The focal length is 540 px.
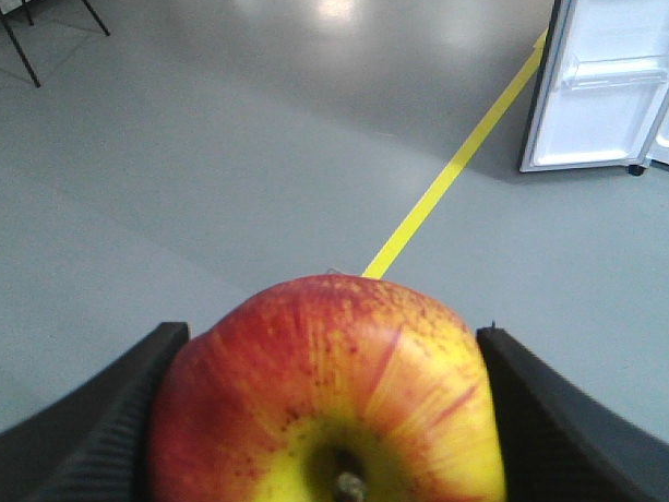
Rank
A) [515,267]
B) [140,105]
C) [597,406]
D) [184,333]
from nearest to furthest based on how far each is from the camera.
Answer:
[597,406], [184,333], [515,267], [140,105]

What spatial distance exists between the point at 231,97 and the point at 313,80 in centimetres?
35.7

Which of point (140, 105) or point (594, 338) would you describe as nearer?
point (594, 338)

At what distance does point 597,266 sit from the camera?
1.542 meters

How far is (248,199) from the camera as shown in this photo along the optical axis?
73.00 inches

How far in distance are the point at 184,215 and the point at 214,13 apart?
4.778 feet

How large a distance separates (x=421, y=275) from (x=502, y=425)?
1500 mm

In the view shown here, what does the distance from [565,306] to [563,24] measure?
0.730m

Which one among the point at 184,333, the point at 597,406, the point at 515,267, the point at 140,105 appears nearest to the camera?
the point at 597,406

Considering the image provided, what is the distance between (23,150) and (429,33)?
180.2cm

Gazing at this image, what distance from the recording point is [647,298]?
1463 mm

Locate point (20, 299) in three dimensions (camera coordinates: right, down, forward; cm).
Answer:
(-95.2, 14.6, 165.6)

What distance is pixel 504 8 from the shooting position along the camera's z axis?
2545mm

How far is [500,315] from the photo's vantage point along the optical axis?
4.820ft

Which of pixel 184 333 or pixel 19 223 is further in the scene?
pixel 19 223

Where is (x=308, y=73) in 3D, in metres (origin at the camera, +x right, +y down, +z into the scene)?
(-0.115, -0.776, 2.329)

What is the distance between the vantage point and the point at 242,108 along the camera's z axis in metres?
2.204

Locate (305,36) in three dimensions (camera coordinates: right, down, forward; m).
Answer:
(-0.141, -1.023, 2.538)

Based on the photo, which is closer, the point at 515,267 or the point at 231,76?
the point at 515,267

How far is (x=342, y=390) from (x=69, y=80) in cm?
276.7

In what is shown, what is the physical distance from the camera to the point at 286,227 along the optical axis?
1.753 metres

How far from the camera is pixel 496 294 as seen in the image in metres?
1.515

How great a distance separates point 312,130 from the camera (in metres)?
2.073
